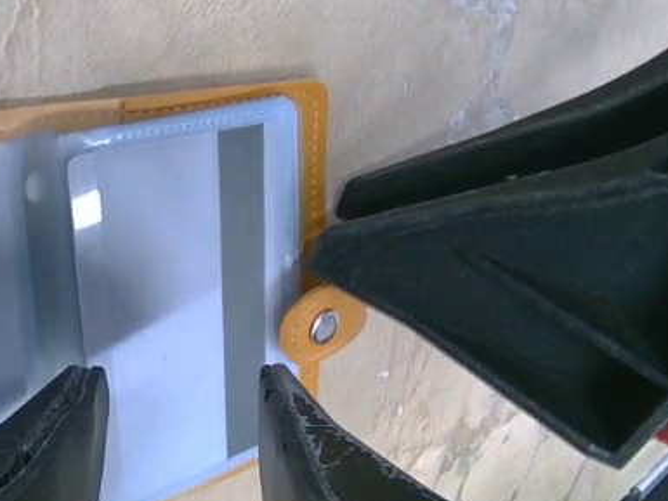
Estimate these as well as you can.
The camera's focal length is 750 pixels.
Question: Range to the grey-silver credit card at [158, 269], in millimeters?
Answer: Somewhere near 159 mm.

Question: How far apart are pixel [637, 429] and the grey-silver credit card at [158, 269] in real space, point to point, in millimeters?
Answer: 105 mm or so.

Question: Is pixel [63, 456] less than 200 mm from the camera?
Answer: Yes

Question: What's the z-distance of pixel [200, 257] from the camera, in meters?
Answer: About 0.166 m from the camera.

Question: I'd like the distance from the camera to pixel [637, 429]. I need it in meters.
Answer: 0.164 m.

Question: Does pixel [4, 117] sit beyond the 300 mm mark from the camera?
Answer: No

